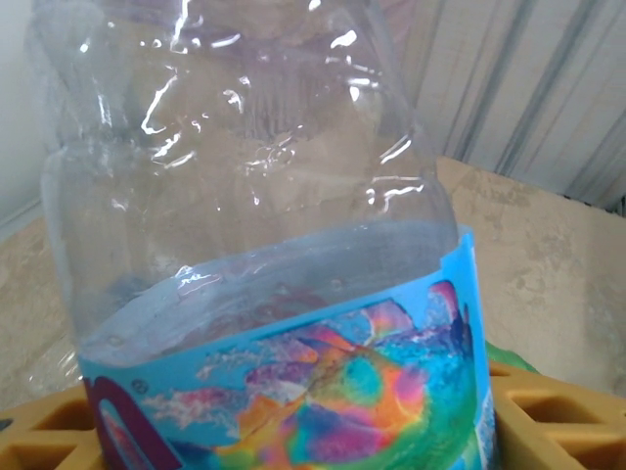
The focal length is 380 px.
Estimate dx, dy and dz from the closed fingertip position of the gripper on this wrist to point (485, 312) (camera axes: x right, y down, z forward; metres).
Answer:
(0.200, 0.057, 0.338)

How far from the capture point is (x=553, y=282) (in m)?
0.462

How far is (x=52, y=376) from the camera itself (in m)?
0.363

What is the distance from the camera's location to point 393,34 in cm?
60.3

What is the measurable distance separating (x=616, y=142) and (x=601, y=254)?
0.180 meters

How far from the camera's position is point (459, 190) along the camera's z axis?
1.864 feet

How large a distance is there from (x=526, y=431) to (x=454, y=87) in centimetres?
64.9

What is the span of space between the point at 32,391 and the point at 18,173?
356mm

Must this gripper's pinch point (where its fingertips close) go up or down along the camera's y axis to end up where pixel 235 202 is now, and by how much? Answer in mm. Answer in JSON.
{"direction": "up", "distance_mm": 54}

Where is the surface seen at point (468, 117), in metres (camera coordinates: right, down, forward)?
(0.266, -0.192, 0.635)

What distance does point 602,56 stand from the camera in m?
0.497

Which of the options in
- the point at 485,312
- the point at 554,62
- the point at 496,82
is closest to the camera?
the point at 485,312

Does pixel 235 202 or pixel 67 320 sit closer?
pixel 235 202

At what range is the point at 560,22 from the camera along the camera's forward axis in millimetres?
495

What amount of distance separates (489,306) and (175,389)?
45.2 centimetres

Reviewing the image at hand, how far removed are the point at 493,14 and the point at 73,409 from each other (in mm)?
641

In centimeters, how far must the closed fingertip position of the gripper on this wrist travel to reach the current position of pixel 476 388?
4.5

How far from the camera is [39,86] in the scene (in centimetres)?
52.6

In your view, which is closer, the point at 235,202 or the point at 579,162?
the point at 235,202

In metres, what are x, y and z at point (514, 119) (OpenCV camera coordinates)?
(0.326, -0.178, 0.599)

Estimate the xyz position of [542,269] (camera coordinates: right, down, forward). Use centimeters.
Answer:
(29.3, 4.7, 47.5)

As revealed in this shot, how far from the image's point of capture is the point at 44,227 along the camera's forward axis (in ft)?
1.596

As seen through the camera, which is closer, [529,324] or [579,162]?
[529,324]

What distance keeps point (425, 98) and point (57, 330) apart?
0.624 meters

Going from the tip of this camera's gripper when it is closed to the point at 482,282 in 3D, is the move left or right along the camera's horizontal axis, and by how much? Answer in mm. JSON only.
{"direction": "right", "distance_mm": 209}

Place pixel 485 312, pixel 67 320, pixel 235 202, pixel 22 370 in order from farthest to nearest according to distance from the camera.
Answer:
pixel 485 312, pixel 67 320, pixel 22 370, pixel 235 202

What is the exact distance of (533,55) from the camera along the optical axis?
1.747ft
